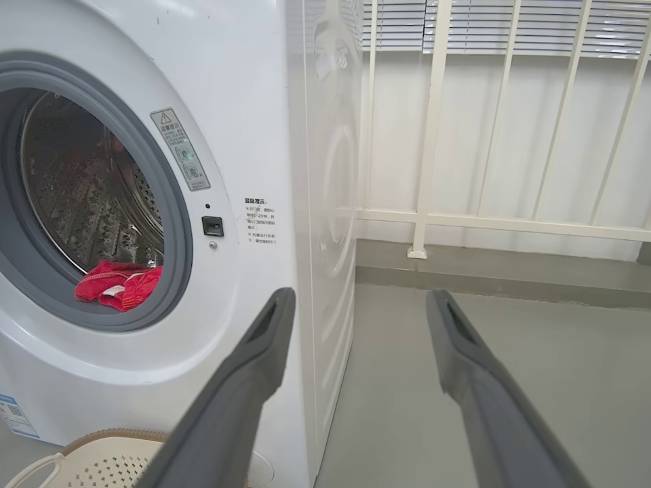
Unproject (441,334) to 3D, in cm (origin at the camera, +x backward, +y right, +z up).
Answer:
(-8.8, 3.2, -2.5)

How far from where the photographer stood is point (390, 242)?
1.461 metres

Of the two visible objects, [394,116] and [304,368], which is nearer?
[304,368]

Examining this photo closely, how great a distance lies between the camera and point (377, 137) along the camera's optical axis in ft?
4.293

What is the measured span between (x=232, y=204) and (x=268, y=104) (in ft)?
0.329

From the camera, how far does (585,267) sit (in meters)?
1.209

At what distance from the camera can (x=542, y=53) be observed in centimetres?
107.6

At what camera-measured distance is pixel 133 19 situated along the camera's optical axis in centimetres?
30.3

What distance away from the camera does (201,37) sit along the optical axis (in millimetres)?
295

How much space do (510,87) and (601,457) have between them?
3.837 ft

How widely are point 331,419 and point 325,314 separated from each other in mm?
271

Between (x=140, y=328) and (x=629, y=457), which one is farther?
(x=629, y=457)

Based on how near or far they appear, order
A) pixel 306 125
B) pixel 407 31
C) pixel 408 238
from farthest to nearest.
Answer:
1. pixel 408 238
2. pixel 407 31
3. pixel 306 125

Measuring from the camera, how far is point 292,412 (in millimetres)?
433

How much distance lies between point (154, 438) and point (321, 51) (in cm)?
57.3

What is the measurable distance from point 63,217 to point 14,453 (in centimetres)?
46.5

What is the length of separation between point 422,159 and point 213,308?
38.47 inches

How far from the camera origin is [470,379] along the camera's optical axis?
0.235ft

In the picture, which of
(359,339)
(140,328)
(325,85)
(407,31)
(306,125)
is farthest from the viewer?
(407,31)

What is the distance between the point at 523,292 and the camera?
1.126 m

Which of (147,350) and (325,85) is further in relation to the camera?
(147,350)

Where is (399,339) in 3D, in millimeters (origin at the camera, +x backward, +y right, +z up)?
(-936, 216, -279)

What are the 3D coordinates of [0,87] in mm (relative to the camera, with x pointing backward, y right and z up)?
(-380, -353, 170)
